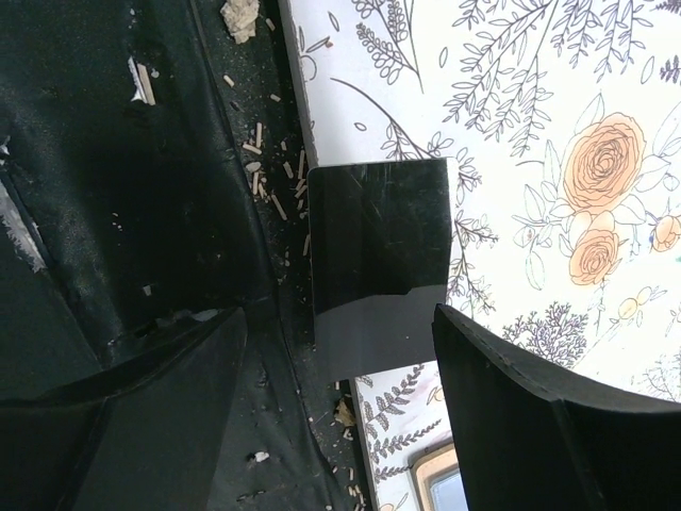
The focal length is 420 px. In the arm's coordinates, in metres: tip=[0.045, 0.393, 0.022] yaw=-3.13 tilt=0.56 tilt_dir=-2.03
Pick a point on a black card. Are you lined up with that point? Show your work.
Black card: pixel (378, 250)
Where the gripper would land: (332, 307)
Gap right in the image ≈ 0.016 m
Gap up in the image ≈ 0.022 m
Image right, in the arm's axes = (cos(yaw), sin(yaw)) = (cos(-3.13), sin(-3.13)) = (-1.000, -0.012)
Image up, in the arm's axes = (-sin(yaw), cos(yaw)) = (0.012, -1.000)
Move = gap right × image right + gap up × image up = 0.016 × (-1.000, -0.012) + 0.022 × (0.012, -1.000) = (-0.016, -0.022) m
Goal = tip + move = (0.045, 0.393) + (-0.016, -0.022) = (0.029, 0.371) m
Length of the move = √((-0.016)² + (-0.022)²) = 0.027 m
Lined up (within 0.02 m)? 0.027 ≥ 0.02, so no
